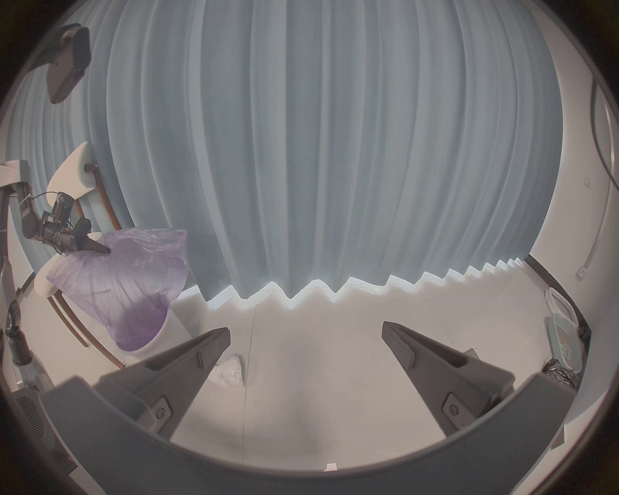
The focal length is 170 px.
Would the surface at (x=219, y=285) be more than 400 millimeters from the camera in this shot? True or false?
True.
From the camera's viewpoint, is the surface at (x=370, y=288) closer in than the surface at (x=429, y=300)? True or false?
False.
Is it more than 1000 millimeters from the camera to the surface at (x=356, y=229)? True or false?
False.
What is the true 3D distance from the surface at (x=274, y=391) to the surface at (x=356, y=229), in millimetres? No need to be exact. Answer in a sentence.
I get 637 millimeters.
